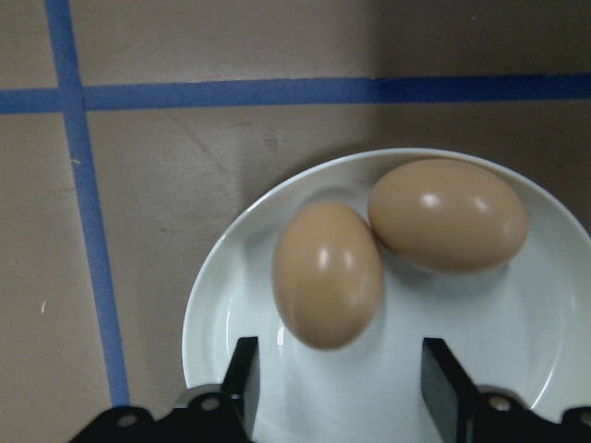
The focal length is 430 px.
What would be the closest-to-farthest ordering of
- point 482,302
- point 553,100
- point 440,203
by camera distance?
point 440,203 → point 553,100 → point 482,302

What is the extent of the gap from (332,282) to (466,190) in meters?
0.057

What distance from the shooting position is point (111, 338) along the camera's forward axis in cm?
20.9

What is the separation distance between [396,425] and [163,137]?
17.5 centimetres

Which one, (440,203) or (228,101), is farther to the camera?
(228,101)

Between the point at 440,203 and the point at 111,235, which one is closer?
the point at 440,203

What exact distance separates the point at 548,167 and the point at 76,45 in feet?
0.654

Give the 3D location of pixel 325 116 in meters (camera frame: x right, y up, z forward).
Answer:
(0.011, 0.043, 0.175)

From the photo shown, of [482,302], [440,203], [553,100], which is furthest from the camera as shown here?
[482,302]

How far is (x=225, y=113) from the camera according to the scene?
0.579 ft

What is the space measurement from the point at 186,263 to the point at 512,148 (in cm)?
14.9

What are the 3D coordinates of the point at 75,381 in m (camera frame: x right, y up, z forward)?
(-0.114, -0.081, 0.217)

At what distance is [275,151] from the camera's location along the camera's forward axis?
18.0 cm

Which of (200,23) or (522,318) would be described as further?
(522,318)

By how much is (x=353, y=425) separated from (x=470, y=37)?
0.601ft

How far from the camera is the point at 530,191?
159 millimetres

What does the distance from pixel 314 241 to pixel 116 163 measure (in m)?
0.095

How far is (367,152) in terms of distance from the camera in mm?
161

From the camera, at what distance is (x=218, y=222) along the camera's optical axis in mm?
190

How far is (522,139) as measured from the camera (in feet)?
0.572

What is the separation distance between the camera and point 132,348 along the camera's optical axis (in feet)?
0.691

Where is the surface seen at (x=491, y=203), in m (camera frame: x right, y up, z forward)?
(0.067, 0.006, 0.148)

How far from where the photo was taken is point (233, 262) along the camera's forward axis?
18.5 centimetres
